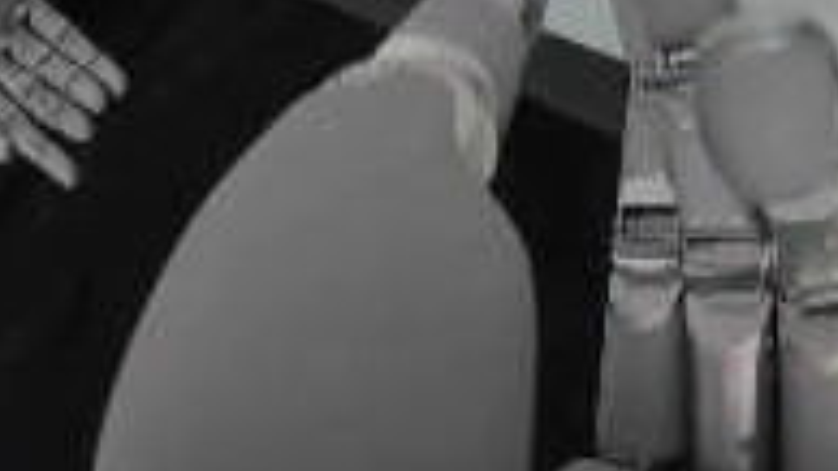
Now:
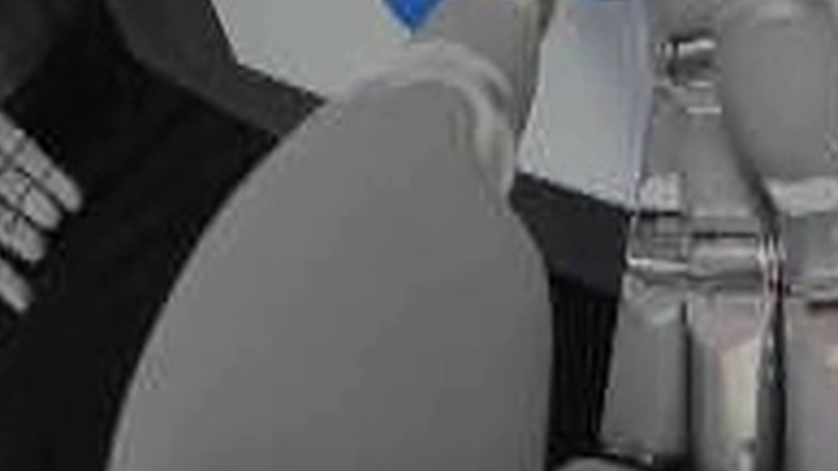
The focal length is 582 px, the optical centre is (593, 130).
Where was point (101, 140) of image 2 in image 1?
[137, 7]
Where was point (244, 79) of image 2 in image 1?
out of view
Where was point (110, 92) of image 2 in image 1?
out of view
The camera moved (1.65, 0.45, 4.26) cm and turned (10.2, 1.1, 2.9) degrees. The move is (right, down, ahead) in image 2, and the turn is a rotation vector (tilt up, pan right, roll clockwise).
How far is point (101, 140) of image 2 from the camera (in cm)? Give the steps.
Match in image 1: (137, 7)
Lens distortion: too large to triangulate
Depth ≈ 92.4 cm
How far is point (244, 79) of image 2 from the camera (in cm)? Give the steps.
Match in image 1: out of view, so can't triangulate
Depth ≈ 37.2 cm
